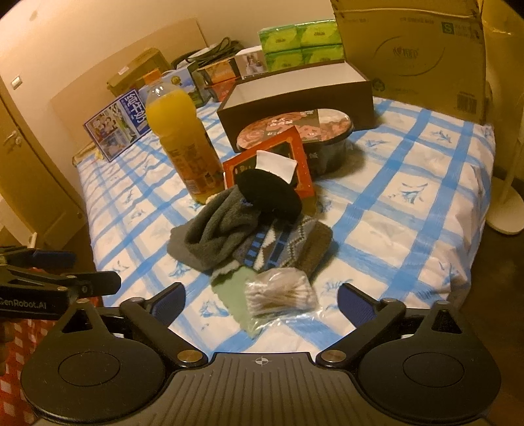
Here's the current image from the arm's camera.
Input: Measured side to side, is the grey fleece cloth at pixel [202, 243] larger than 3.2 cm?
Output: yes
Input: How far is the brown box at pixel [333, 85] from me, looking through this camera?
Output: The brown box at pixel [333, 85] lies at roughly 42.4 cm from the camera.
